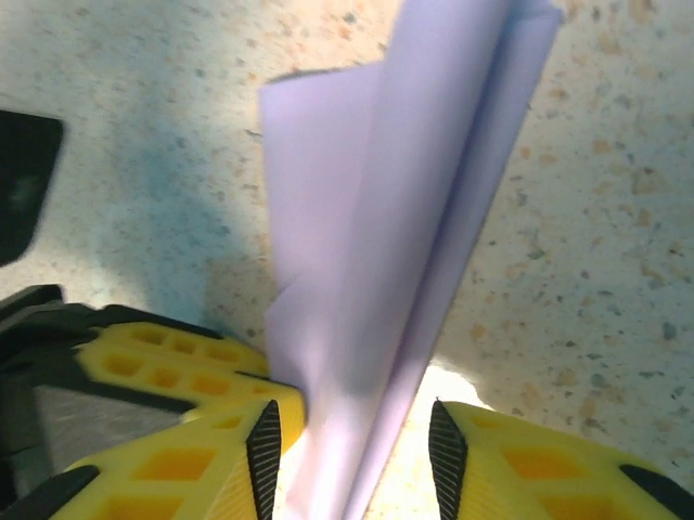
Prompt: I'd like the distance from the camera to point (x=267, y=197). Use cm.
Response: 13.2 cm

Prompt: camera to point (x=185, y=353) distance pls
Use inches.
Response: 5.2 in

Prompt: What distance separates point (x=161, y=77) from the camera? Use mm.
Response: 157 mm

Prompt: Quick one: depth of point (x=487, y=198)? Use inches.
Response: 3.6 in

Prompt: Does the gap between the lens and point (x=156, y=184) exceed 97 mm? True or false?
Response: true

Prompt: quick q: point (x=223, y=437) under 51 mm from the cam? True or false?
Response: false

